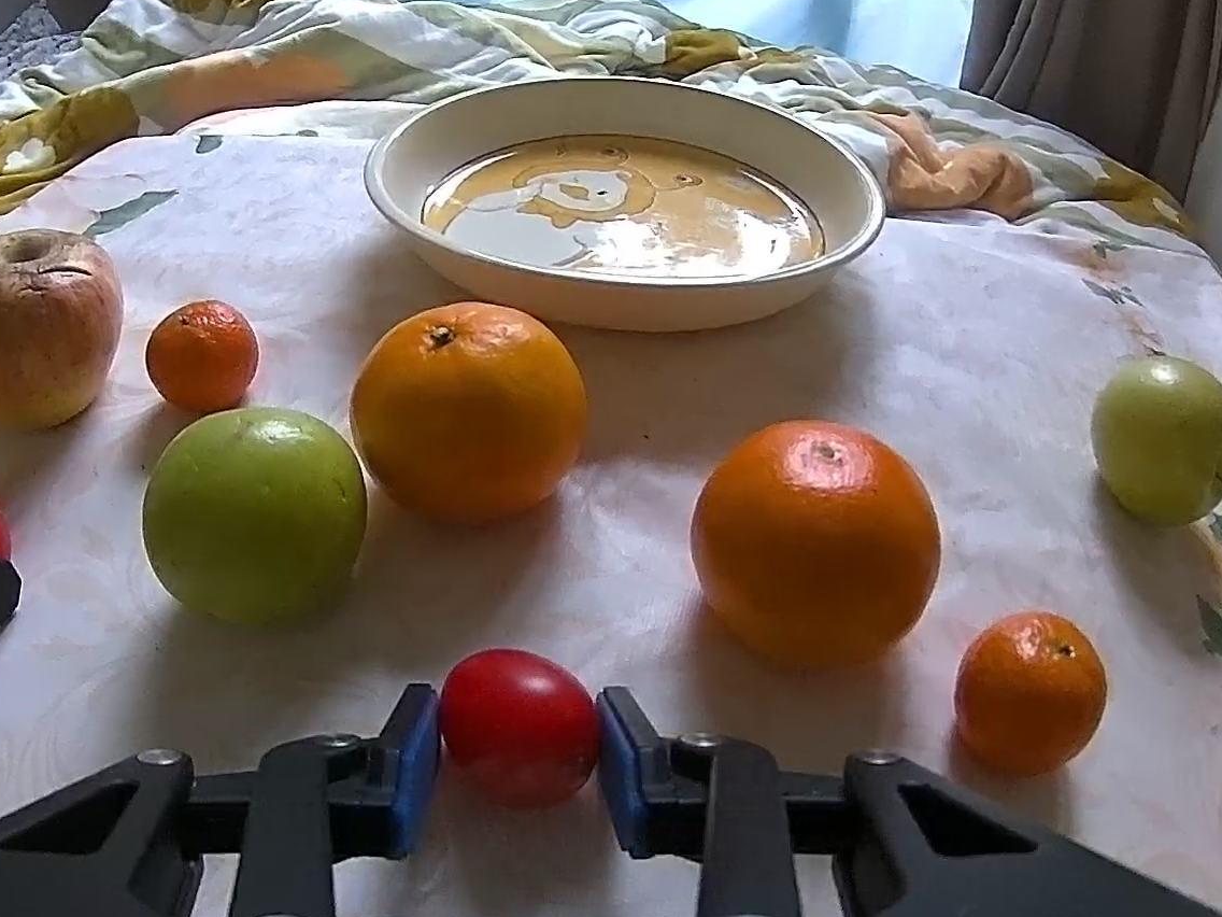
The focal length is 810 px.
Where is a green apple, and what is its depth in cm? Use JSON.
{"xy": [258, 501], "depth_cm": 16.0}
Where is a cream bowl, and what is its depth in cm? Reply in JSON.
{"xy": [485, 122], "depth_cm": 33.6}
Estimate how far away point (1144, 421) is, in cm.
18.1
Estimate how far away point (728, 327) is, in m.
0.258
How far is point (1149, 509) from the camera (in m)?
0.186
